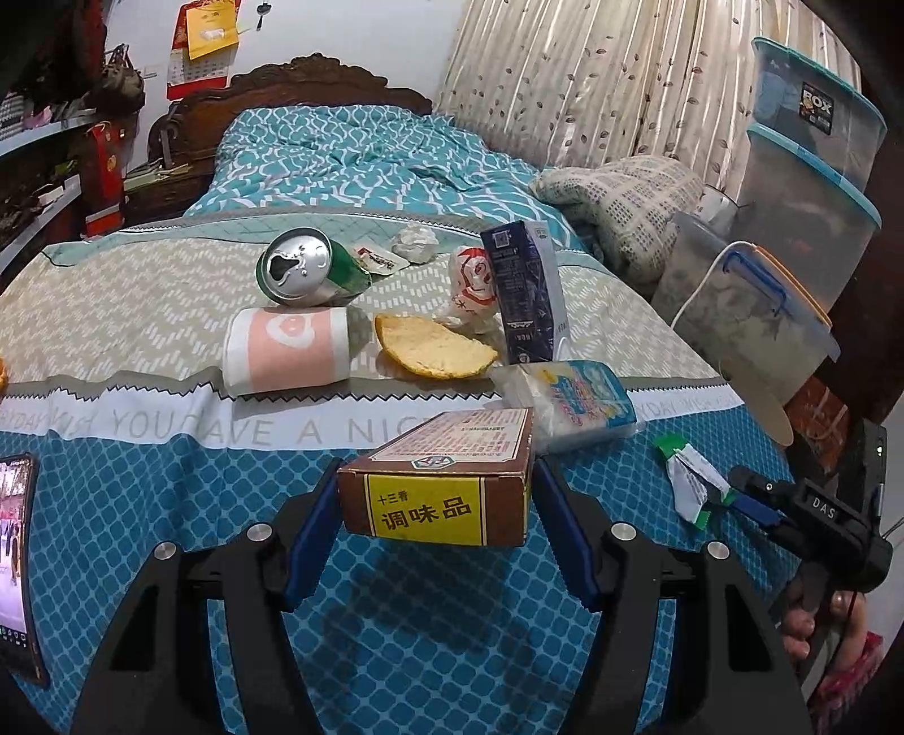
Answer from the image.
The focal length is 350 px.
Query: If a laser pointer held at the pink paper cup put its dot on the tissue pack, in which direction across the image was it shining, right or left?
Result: right
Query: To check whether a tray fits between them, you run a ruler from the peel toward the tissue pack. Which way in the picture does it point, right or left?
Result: right
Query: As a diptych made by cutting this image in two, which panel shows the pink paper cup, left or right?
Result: left
